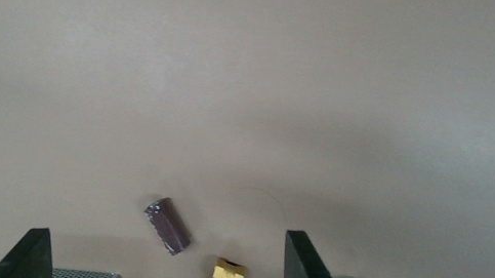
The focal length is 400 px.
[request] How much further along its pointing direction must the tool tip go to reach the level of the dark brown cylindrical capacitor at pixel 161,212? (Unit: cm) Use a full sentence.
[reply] Ignoring sideways offset, the dark brown cylindrical capacitor at pixel 161,212 is ahead of the fingertips along the tool axis by 29.6 cm.
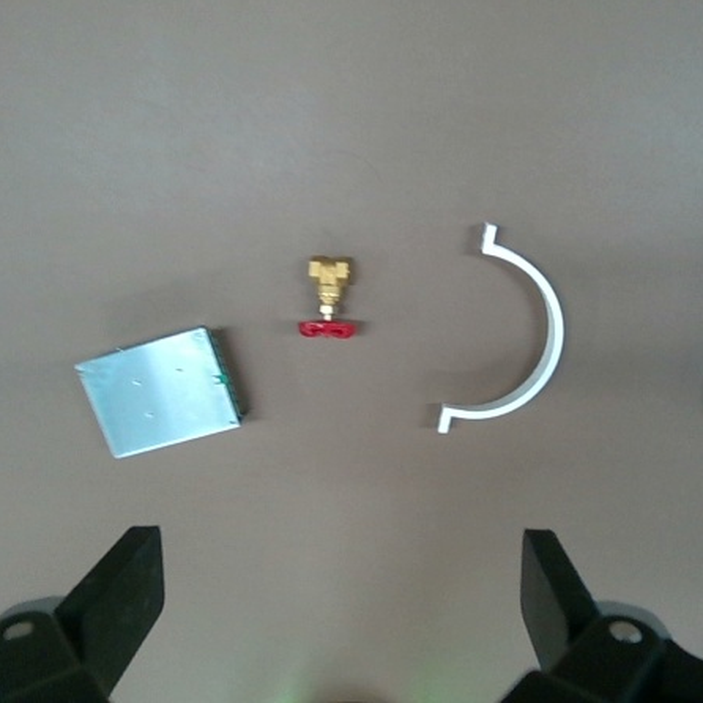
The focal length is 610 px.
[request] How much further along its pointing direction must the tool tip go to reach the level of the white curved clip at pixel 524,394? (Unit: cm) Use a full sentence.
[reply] Ignoring sideways offset, the white curved clip at pixel 524,394 is ahead of the fingertips along the tool axis by 39.9 cm.
